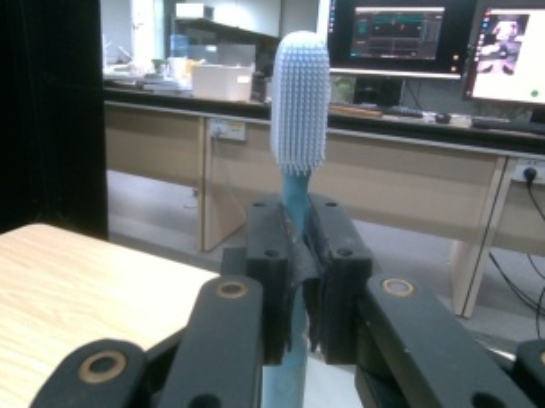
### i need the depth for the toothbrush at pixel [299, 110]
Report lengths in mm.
The depth is 90 mm.

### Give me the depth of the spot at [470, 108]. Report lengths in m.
1.675 m.

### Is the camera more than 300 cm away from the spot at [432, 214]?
no

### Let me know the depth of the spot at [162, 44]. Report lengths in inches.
It's 190.8 in away.

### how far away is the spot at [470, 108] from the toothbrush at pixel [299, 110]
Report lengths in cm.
Best guess: 182.8 cm.

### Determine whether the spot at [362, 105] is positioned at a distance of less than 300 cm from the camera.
yes

